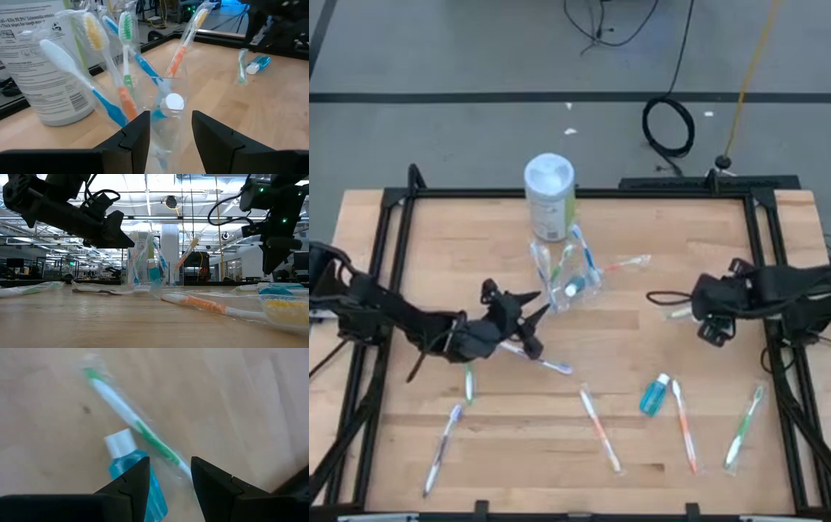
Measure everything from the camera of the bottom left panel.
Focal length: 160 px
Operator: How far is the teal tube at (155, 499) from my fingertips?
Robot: about 57 mm
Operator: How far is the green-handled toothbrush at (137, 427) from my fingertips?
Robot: about 54 mm
